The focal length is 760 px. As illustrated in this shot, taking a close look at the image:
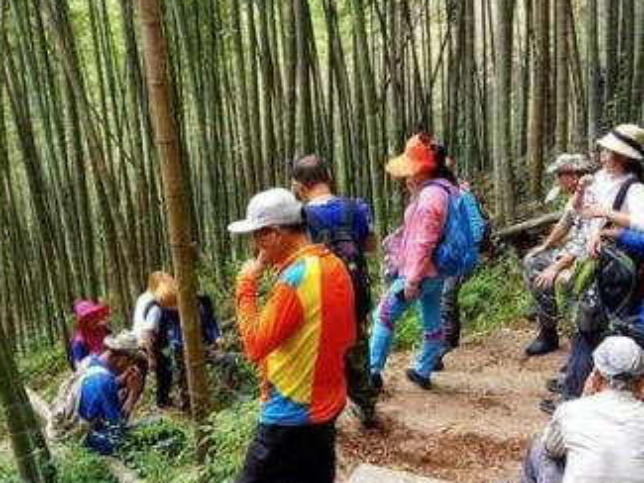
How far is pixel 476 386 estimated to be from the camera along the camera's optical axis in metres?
4.14

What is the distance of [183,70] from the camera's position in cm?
809

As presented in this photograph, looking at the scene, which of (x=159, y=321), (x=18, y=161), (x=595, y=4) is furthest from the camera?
(x=18, y=161)

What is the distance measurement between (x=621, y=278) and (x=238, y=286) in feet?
6.21

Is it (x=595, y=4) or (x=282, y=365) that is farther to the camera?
(x=595, y=4)

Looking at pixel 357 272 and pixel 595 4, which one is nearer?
pixel 357 272

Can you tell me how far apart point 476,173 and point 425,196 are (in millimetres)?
4467

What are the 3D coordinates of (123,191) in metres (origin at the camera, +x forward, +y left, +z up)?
(8.02, 2.09, 0.53)

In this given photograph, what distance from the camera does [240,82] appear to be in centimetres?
673

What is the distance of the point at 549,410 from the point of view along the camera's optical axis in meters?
3.80

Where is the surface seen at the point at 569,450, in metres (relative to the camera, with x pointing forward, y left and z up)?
(2.47, -0.81, -0.69)

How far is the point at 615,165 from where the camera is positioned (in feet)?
11.7

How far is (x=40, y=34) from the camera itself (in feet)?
17.5

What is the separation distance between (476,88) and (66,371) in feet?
16.4

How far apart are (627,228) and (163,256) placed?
18.3 feet

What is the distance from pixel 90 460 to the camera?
339 centimetres

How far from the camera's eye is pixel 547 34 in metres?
6.14

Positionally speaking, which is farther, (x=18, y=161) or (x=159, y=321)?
(x=18, y=161)

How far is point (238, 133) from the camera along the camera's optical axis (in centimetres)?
894

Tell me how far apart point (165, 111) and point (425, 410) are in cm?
229

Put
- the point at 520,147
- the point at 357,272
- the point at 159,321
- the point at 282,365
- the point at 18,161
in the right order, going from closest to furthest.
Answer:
the point at 282,365 → the point at 357,272 → the point at 159,321 → the point at 520,147 → the point at 18,161

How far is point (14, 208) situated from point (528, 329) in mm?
5516

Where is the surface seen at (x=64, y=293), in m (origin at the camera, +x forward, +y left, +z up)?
(8.22, 2.79, -0.57)
